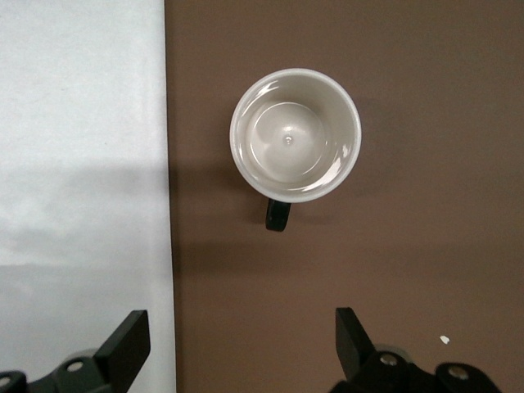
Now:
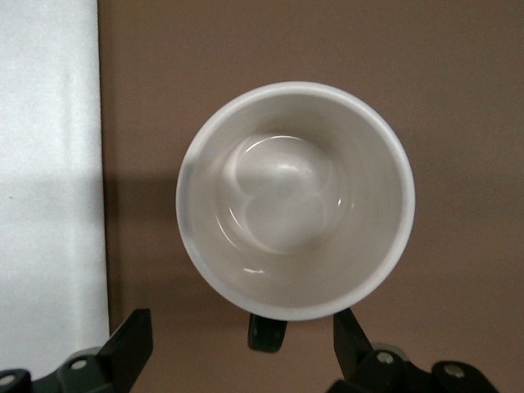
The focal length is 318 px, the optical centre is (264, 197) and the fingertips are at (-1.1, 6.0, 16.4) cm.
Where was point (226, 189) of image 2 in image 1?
[250, 138]
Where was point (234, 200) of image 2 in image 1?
[256, 147]
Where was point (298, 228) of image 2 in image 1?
[298, 165]
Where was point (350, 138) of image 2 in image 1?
[330, 105]
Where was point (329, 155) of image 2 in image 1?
[319, 115]
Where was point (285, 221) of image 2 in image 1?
[289, 160]
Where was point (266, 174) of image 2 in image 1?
[277, 129]
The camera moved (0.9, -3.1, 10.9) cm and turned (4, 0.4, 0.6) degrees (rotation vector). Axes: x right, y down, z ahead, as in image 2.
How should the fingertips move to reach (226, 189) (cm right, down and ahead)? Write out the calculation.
Match in image 1: (250, 138)
Lens distortion: small
Corrected for the turn = (250, 138) rotated by (-4, -0.4, -0.6) degrees = (247, 161)
Shift in y = 161 - 189 = -28 px
Pixels from centre = 161 - 197 = -36 px
Depth = (focal length * move down - pixels from centre * move ahead) / shift = (318 * (-3.1) - (-36) * 10.9) / (-28) = (-985.8 - (-392.4)) / (-28) = -593.4 / (-28) = 21.2 cm
Right of the camera = (x - centre x) * depth / focal length = (226 - 264) * 21.2 / 318 = -2.5 cm
Down from the camera = (y - centre y) * depth / focal length = (189 - 197) * 21.2 / 318 = -0.5 cm
Offset = (right, down, depth) - fingertips = (-2.5, -0.5, 21.2) - (-1.1, 6.0, 16.4) = (-1.4, -6.5, 4.8) cm
If I closed now, would that point be between the fingertips? no
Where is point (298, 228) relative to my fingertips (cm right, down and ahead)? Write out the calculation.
Match in image 1: (298, 165)
Lens distortion: small
Corrected for the turn = (298, 165) rotated by (-4, -0.4, -0.6) degrees = (295, 187)
Shift in y = 187 - 228 = -41 px
Pixels from centre = 187 - 197 = -10 px
Depth = (focal length * move down - pixels from centre * move ahead) / shift = (318 * (-3.1) - (-10) * 10.9) / (-41) = (-985.8 - (-109)) / (-41) = -876.8 / (-41) = 21.4 cm
Right of the camera = (x - centre x) * depth / focal length = (298 - 264) * 21.4 / 318 = 2.3 cm
Down from the camera = (y - centre y) * depth / focal length = (228 - 197) * 21.4 / 318 = 2.1 cm
Offset = (right, down, depth) - fingertips = (2.3, 2.1, 21.4) - (-1.1, 6.0, 16.4) = (3.4, -3.9, 5.0) cm
If I closed now, would that point be between the fingertips? no
